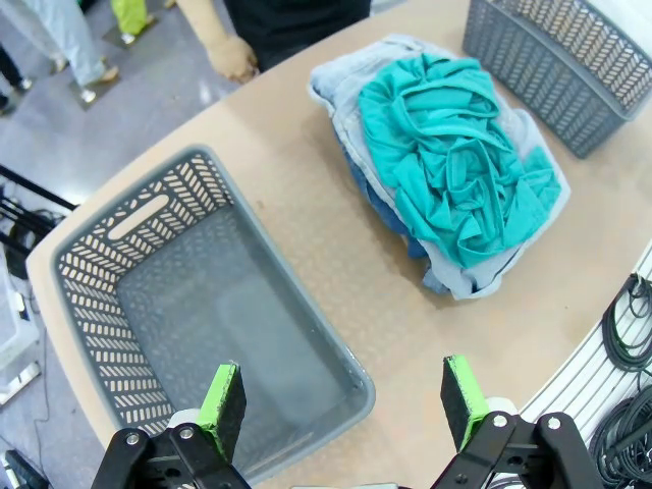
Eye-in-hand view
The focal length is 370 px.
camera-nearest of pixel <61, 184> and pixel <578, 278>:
Pixel <578, 278>
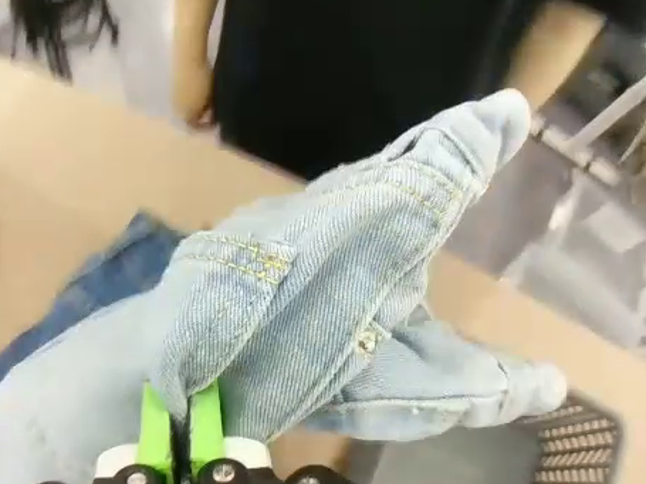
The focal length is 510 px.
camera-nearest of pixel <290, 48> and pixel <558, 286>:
Pixel <290, 48>
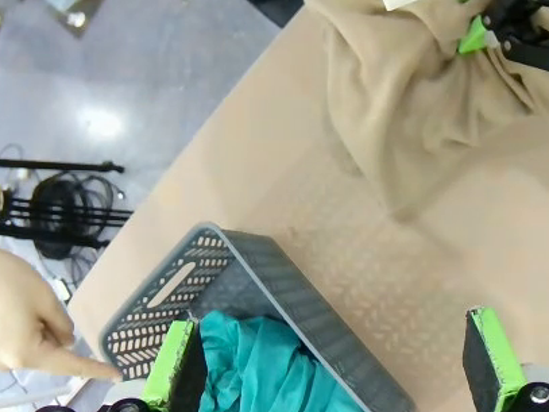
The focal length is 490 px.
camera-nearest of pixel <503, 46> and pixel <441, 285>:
Pixel <503, 46>
